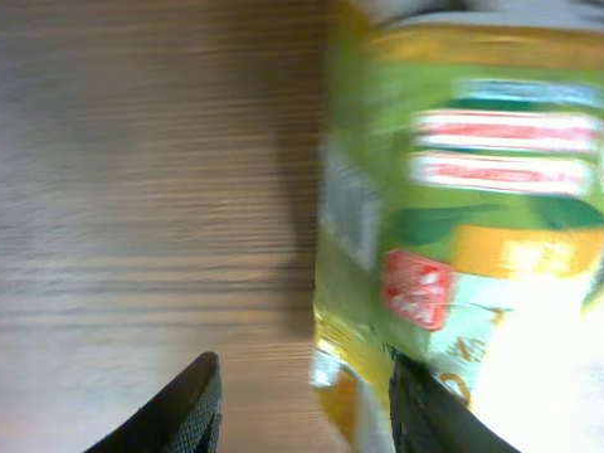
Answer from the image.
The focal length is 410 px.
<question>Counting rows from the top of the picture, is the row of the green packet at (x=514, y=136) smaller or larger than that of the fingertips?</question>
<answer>Smaller</answer>
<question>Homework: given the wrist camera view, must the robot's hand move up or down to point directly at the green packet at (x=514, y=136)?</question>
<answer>Up</answer>
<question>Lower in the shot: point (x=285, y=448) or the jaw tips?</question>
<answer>Point (x=285, y=448)</answer>
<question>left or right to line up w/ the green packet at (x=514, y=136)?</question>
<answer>Right</answer>
